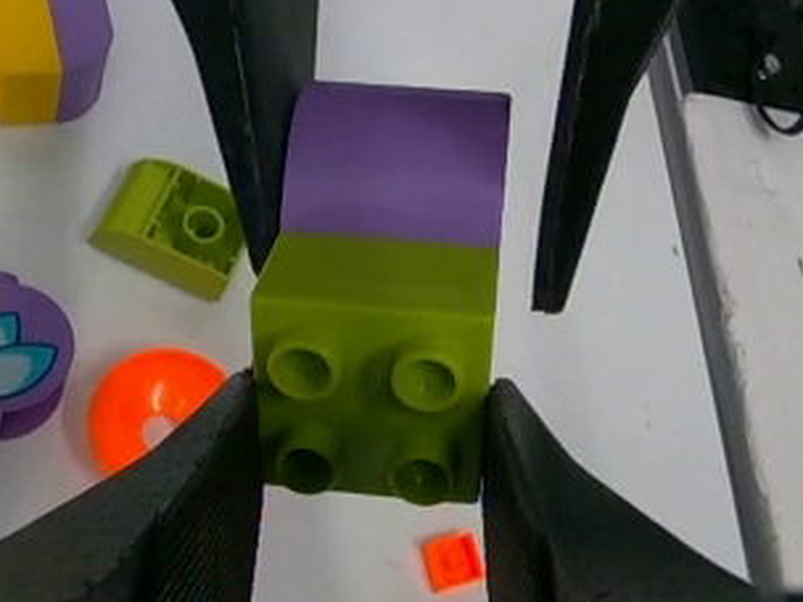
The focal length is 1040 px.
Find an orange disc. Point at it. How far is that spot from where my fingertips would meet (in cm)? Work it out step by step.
Where the fingertips would meet: pixel (372, 399), depth ≈ 14.9 cm
Orange disc: pixel (162, 386), depth ≈ 31.8 cm
Ahead = object depth - fingertip depth = 31.8 - 14.9 = 16.9 cm
Right of the fingertips ≈ -7.1 cm
Down from the fingertips ≈ 1.6 cm
Distance = sqrt(ahead^2 + right^2 + down^2) = sqrt(16.9^2 + (-7.1)^2 + 1.6^2) = 18.4 cm
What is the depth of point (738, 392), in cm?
42.1
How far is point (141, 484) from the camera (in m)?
0.10
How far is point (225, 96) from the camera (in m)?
0.14
